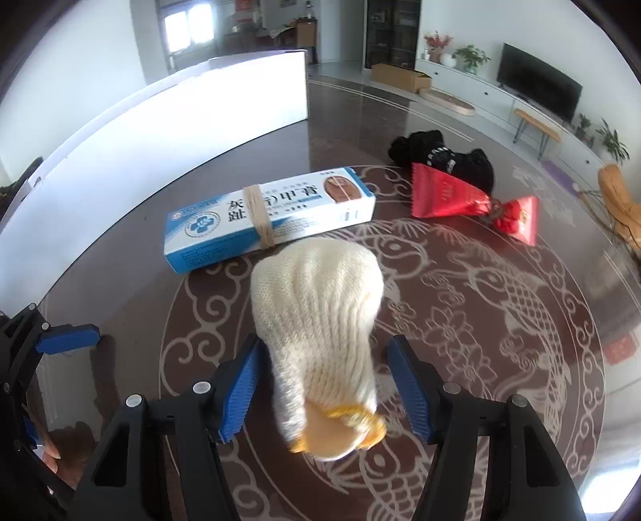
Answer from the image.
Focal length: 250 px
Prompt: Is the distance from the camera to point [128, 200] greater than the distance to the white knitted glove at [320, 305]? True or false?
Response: True.

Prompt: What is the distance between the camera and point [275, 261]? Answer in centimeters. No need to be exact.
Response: Roughly 12 cm.

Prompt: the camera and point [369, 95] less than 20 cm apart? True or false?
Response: False.

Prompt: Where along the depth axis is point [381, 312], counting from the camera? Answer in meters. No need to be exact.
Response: Roughly 0.13 m.

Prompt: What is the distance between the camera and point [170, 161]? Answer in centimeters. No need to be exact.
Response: Roughly 20 cm.

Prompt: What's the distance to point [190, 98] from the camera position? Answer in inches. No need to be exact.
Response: Roughly 6 in.

